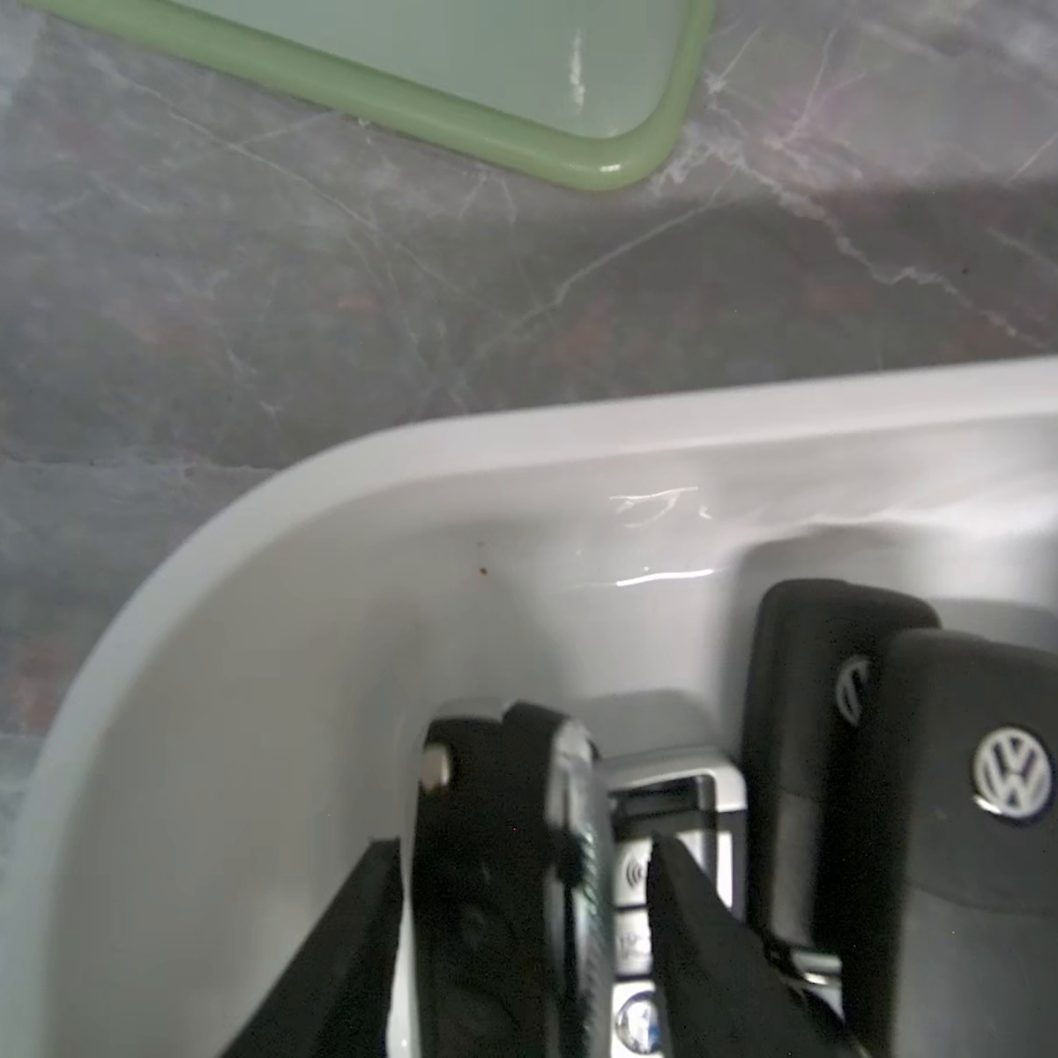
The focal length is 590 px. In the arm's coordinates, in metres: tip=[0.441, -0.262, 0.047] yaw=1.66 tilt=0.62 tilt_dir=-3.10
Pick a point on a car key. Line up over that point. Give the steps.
Car key: pixel (493, 826)
Where the gripper would land: (535, 867)
Error right in the picture: about -0.007 m
Error up in the picture: about 0.008 m
Picture right, in the arm's axes = (cos(yaw), sin(yaw)) = (cos(1.66), sin(1.66)) = (-0.089, 0.996)
Picture up, in the arm's axes = (-sin(yaw), cos(yaw)) = (-0.996, -0.089)
Move = error right * picture right + error up * picture up = -0.007 * (-0.089, 0.996) + 0.008 * (-0.996, -0.089) = (-0.007, -0.008) m
Goal = tip + move = (0.441, -0.262) + (-0.007, -0.008) = (0.434, -0.270) m
Distance to move = sqrt((-0.007)^2 + (-0.008)^2) = 0.011 m
Lined up before moving (within 0.02 m)? 0.011 < 0.02, so yes
